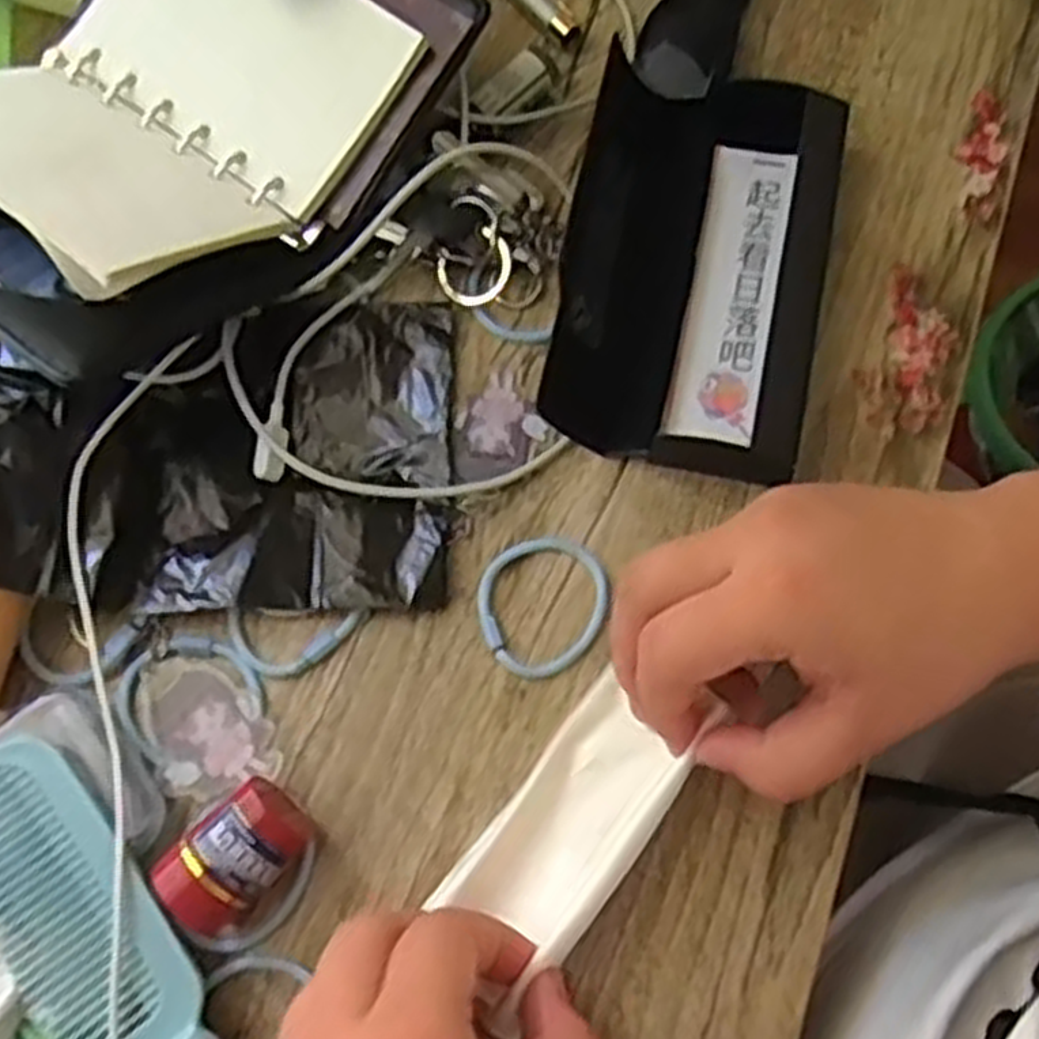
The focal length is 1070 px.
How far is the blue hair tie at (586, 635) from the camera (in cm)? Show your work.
Edge pixels: (543, 536), (543, 681)
Physical size ≈ 5.2 cm
Size in the image = 681 - 536 = 145 px
Depth = focal length * physical size / size in the image = 1070 * 5.2 / 145 = 38.4 cm
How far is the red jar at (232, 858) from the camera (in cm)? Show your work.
Edge pixels: (291, 799), (170, 920)
Physical size ≈ 5.4 cm
Size in the image = sqrt((291 - 170)^2 + (920 - 799)^2) = 171 px
Depth = focal length * physical size / size in the image = 1070 * 5.4 / 171 = 33.8 cm
